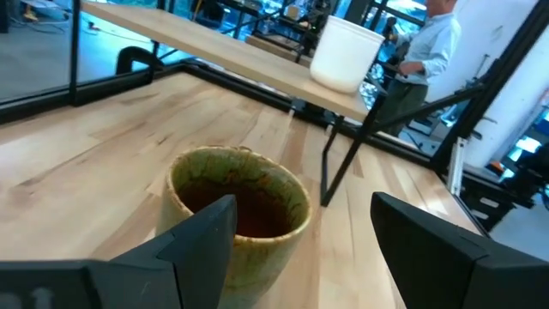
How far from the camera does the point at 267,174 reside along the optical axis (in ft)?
0.75

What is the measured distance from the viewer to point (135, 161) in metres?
0.35

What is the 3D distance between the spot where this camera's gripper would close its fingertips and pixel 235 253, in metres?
0.06

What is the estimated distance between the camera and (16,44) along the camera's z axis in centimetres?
239.1

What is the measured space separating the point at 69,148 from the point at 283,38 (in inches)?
77.56

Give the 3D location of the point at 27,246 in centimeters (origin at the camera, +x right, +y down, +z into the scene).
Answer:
(-19.7, 7.1, 21.6)

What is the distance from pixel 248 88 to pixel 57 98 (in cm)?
42.8

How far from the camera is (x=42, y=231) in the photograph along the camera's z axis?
231 mm

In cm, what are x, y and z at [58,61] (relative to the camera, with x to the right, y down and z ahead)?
(-190.7, -83.5, 239.7)

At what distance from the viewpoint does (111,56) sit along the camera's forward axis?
2.89m

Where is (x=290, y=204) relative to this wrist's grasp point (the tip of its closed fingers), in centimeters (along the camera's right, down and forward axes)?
(0.0, 1.7, 10.3)

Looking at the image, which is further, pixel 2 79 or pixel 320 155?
pixel 2 79

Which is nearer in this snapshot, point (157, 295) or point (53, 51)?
point (157, 295)

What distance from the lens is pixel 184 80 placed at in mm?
677

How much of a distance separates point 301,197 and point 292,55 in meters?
1.64

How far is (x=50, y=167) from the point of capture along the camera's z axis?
0.962ft

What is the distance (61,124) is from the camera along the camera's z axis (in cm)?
36.1

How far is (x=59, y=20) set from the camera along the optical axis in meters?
3.17

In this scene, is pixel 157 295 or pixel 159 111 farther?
pixel 159 111

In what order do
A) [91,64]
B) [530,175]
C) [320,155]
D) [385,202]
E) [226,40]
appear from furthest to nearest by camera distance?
[91,64]
[530,175]
[320,155]
[226,40]
[385,202]

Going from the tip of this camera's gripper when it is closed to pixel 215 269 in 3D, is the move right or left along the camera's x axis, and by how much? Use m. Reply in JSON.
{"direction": "left", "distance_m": 0.028}

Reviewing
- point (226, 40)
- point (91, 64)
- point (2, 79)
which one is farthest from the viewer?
point (91, 64)

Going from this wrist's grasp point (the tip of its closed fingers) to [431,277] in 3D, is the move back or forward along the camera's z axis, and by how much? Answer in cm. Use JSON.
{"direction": "back", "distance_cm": 4.0}

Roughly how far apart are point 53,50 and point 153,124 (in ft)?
9.73

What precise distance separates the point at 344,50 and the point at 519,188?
680mm

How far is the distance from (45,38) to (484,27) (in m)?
4.82

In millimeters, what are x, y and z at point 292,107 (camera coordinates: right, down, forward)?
(41, -130, 732)
